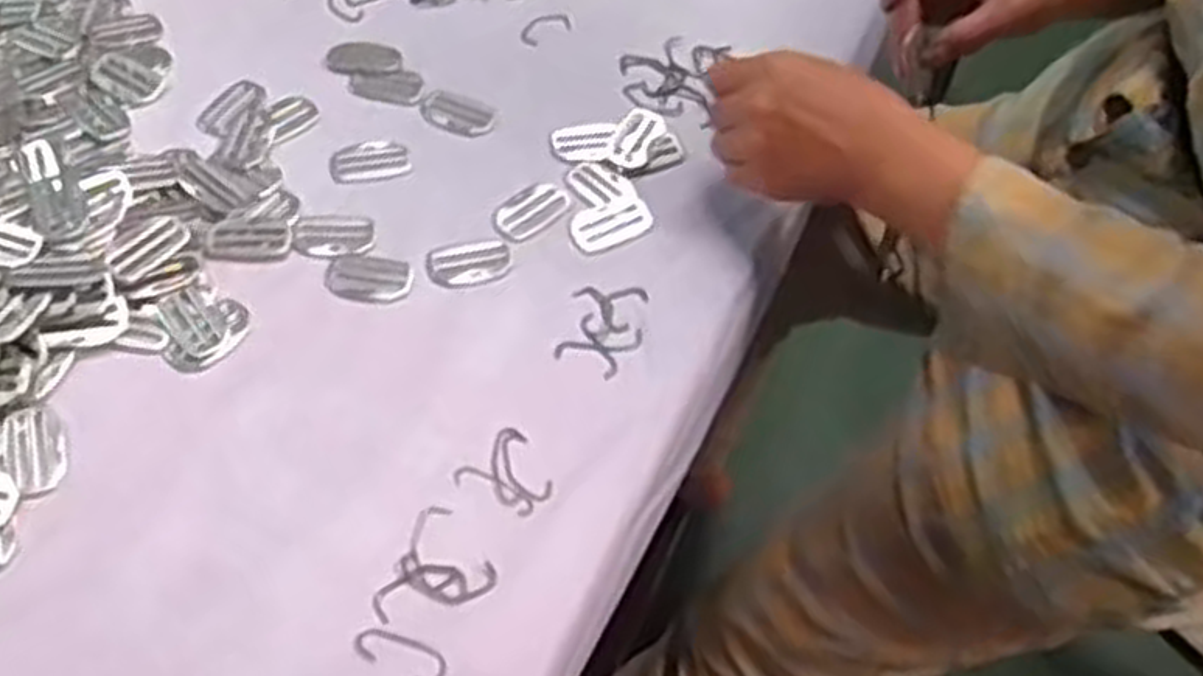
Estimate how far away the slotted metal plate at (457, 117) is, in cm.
71.9
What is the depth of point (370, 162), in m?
0.69
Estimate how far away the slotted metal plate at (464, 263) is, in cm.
64.4
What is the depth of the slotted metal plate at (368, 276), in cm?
63.6
